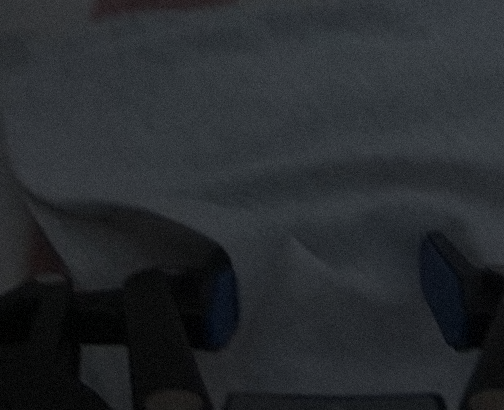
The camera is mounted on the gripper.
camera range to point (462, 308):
10.4 centimetres.
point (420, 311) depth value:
17.2 centimetres.
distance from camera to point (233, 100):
22.4 centimetres.
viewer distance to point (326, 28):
25.2 centimetres.
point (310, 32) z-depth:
25.0 centimetres.
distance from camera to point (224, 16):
24.6 centimetres.
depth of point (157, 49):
23.5 centimetres.
